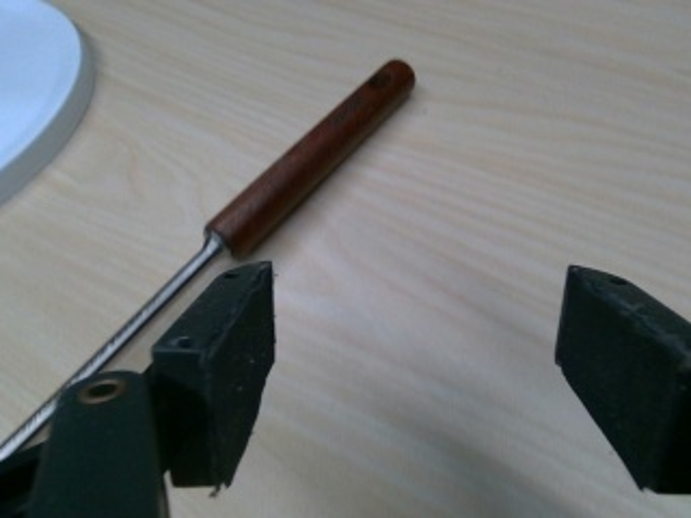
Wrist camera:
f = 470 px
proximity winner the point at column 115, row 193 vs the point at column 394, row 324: The point at column 394, row 324
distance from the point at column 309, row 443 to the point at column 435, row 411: 4.1 cm
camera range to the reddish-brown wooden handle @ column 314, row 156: 19.3 cm
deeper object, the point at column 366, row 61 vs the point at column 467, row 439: The point at column 366, row 61
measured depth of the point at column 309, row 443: 14.6 cm
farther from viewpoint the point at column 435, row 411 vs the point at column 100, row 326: The point at column 100, row 326
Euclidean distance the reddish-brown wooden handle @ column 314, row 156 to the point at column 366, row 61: 8.6 cm
